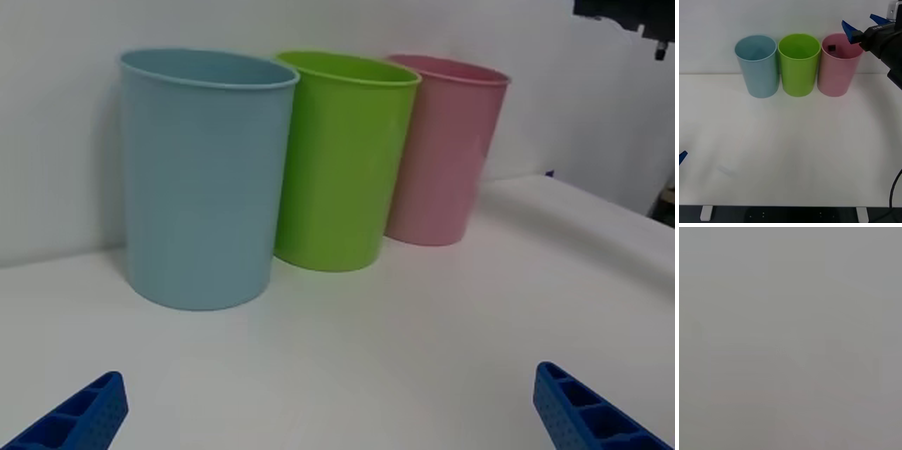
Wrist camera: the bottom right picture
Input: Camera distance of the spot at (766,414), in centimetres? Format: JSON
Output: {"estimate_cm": 25.2}
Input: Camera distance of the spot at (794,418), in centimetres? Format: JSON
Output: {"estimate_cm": 24.6}
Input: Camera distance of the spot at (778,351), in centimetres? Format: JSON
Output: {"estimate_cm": 23.9}
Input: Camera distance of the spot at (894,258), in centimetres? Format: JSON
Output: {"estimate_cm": 20.9}
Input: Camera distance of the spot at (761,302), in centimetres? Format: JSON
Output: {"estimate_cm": 23.6}
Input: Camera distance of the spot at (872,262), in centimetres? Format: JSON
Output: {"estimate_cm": 21.2}
